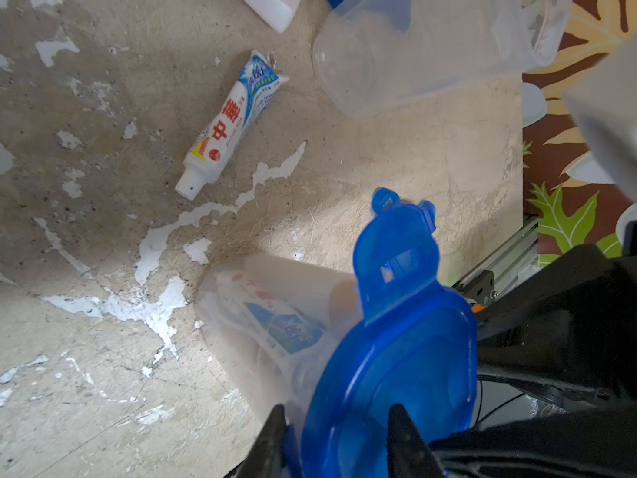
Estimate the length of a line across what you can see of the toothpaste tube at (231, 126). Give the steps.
Physical span ≈ 9.1 cm
Opposite edges: (186, 197), (270, 66)
Apparent span = √((270 − 186)² + (197 − 66)²) = 156 px
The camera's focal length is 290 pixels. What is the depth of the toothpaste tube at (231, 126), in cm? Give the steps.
Distance from the camera = focal length × physical span / apparent span = 290 × 9.1 / 156 = 16.9 cm
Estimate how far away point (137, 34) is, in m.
0.152
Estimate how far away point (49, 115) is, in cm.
13.6
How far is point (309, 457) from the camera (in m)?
0.073
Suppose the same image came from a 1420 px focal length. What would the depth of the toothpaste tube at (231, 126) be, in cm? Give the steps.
Distance from the camera = focal length × physical span / apparent span = 1420 × 9.1 / 156 = 82.8 cm
